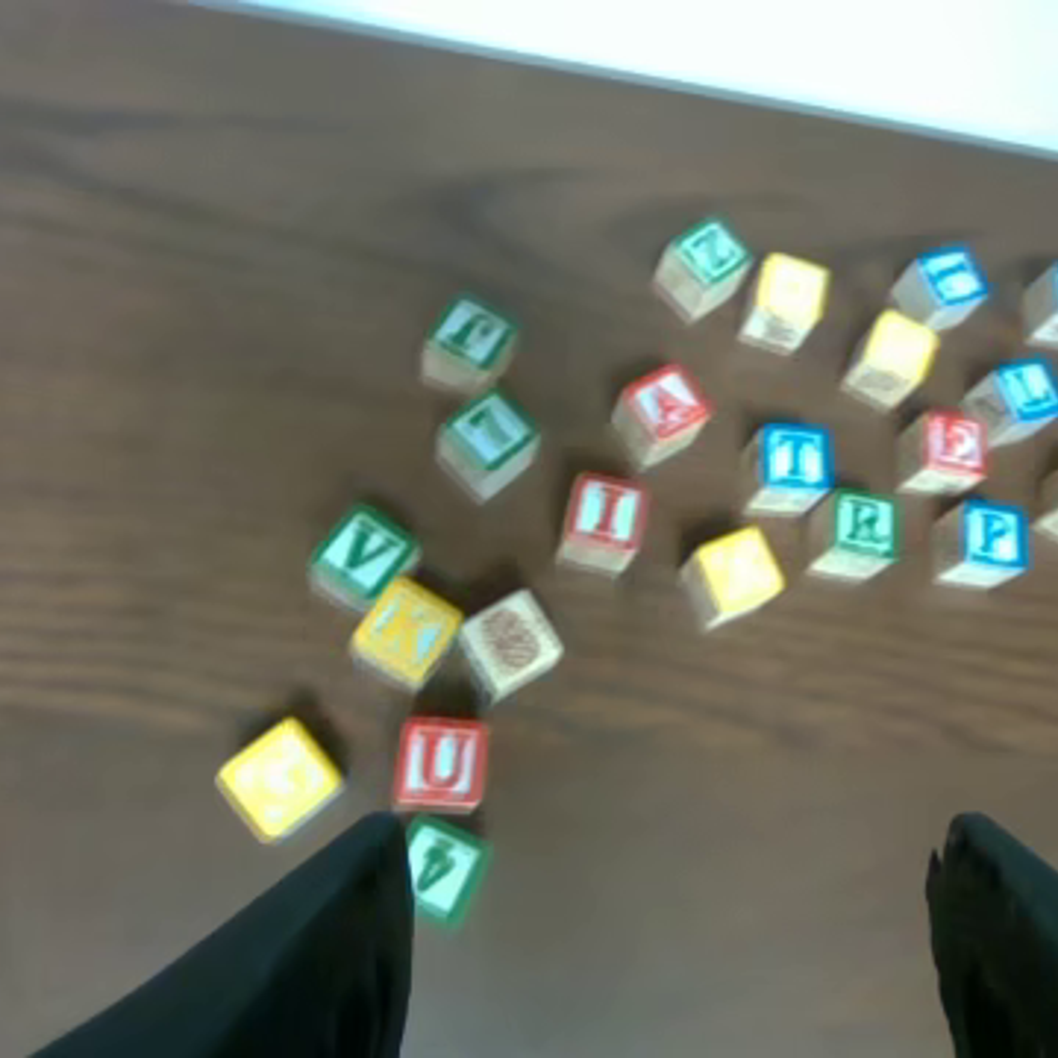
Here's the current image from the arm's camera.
[request] Can you estimate how wide the K-sided block @ 662,412 actually is in m? Number only.
[reply] 0.040
